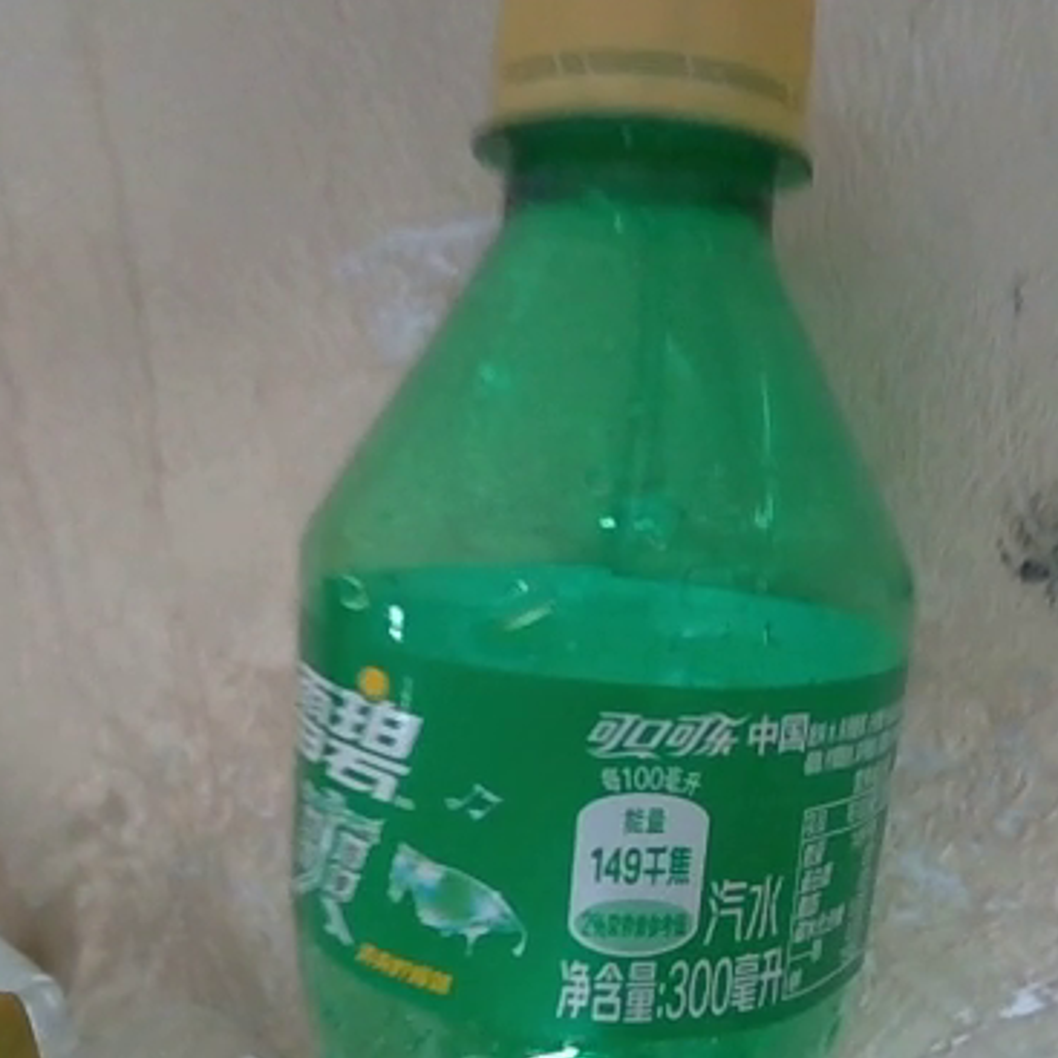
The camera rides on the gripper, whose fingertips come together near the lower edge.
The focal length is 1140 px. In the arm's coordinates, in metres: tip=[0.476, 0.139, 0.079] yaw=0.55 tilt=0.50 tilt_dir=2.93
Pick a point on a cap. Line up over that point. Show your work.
Cap: pixel (601, 36)
Spot straight below the gripper: (593, 1043)
Gap right in the picture ≈ -0.004 m
Gap up in the picture ≈ 0.085 m
Picture right, in the arm's axes = (cos(yaw), sin(yaw)) = (cos(0.55), sin(0.55)) = (0.853, 0.523)
Picture up, in the arm's axes = (-sin(yaw), cos(yaw)) = (-0.523, 0.853)
Move = gap right · picture right + gap up · picture up = -0.004 · (0.853, 0.523) + 0.085 · (-0.523, 0.853) = (-0.048, 0.070) m
Target = tip + move = (0.476, 0.139) + (-0.048, 0.070) = (0.428, 0.209) m
Distance to move = √((-0.048)² + 0.070²) = 0.085 m
Already lined up (within 0.02 m)? 0.085 ≥ 0.02, so no
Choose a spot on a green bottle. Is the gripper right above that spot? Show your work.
Green bottle: pixel (606, 583)
Spot straight below the gripper: (593, 1043)
Gap right in the picture ≈ 0.000 m
Gap up in the picture ≈ 0.039 m
Picture right, in the arm's axes = (cos(yaw), sin(yaw)) = (cos(0.55), sin(0.55)) = (0.853, 0.523)
Picture up, in the arm's axes = (-sin(yaw), cos(yaw)) = (-0.523, 0.853)
Move = gap right · picture right + gap up · picture up = 0.000 · (0.853, 0.523) + 0.039 · (-0.523, 0.853) = (-0.020, 0.033) m
Target = tip + move = (0.476, 0.139) + (-0.020, 0.033) = (0.456, 0.172) m
Distance to move = √((-0.020)² + 0.033²) = 0.039 m
Lined up (within 0.02 m)? 0.039 ≥ 0.02, so no
